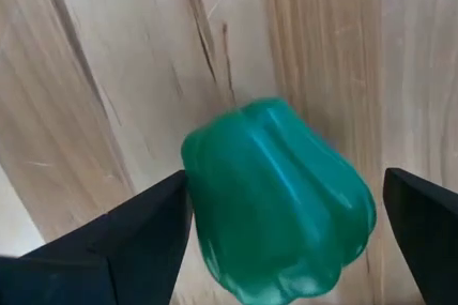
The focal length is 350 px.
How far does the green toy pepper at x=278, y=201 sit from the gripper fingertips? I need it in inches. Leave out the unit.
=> 1
